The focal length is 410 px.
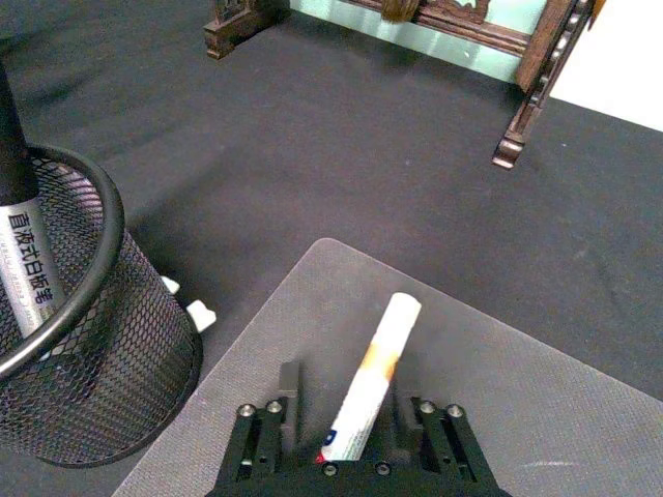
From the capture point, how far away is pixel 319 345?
0.634ft

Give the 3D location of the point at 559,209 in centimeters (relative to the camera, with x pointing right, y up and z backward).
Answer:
(14.1, 2.4, -24.7)

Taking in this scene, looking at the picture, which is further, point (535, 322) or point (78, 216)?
point (535, 322)

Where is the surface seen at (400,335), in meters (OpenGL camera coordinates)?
(0.031, -0.037, -0.175)

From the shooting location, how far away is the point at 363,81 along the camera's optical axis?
0.327 meters

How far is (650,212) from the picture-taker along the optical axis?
0.245 m

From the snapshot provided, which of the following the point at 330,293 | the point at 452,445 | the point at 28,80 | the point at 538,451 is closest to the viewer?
the point at 452,445

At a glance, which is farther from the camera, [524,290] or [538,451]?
[524,290]

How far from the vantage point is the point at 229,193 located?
0.836ft

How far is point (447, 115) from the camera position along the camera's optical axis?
30.2 cm

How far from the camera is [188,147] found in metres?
0.280

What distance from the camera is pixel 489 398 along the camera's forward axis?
0.588ft

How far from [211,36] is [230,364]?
0.277 metres

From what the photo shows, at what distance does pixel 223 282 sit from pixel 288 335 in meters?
0.048

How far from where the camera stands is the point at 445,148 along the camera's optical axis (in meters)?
0.280

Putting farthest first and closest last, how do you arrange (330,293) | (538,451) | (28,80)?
(28,80), (330,293), (538,451)

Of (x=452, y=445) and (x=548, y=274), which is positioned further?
(x=548, y=274)

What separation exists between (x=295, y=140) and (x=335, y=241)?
0.094m

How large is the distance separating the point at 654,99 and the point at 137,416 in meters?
0.366

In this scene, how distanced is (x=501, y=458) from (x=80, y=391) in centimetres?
15.9

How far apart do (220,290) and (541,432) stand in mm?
163

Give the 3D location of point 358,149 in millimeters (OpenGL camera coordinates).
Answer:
(20, 68, -279)

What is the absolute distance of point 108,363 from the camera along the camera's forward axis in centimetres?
13.0
